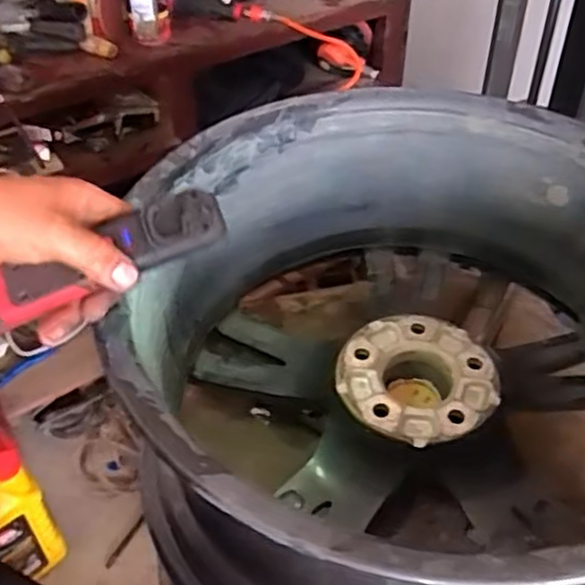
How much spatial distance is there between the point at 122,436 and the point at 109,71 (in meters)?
0.771

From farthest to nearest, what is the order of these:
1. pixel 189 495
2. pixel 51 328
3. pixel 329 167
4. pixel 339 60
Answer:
pixel 339 60 → pixel 329 167 → pixel 189 495 → pixel 51 328

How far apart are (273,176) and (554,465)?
0.399 m

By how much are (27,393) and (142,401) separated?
116.5 centimetres

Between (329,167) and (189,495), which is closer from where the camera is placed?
(189,495)

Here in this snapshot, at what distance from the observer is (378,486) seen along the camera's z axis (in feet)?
1.911

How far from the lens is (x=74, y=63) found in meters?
1.101

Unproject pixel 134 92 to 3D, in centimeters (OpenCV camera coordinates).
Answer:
(-28.6, -37.1, 131.0)

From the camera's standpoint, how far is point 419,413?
618mm

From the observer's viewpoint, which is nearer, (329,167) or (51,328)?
(51,328)

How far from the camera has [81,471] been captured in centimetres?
151.0

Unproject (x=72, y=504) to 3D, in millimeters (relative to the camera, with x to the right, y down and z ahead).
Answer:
(-432, 419, 1470)

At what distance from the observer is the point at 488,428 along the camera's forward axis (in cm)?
60.9

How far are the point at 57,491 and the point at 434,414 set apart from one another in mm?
1094

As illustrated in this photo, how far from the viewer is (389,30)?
1.395 meters

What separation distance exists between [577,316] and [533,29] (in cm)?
67.8

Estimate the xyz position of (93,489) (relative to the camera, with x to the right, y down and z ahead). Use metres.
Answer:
(-0.396, 0.395, 1.488)

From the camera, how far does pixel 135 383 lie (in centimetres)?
45.3

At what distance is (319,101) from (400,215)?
169 mm

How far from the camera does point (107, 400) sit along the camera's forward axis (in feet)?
5.049

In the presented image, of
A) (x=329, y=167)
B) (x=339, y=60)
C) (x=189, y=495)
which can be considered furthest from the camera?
(x=339, y=60)

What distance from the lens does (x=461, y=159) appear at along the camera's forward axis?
0.736 m

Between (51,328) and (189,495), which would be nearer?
(51,328)
